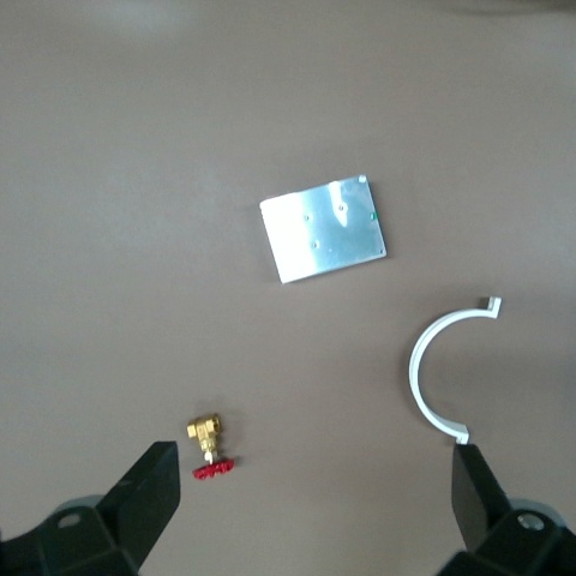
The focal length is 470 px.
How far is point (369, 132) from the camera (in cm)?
58.1
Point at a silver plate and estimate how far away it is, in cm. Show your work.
Position in the image: (323, 228)
Edges: (270, 242), (376, 214)
Apparent span = sqrt((376 - 270)**2 + (242 - 214)**2) = 110 px
Physical span ~ 12.9 cm
Depth = focal length * physical span / apparent span = 470 * 12.9 / 110 = 55.1 cm
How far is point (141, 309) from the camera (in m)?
0.596
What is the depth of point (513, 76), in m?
0.578
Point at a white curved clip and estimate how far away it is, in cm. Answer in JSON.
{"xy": [443, 425], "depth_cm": 58.6}
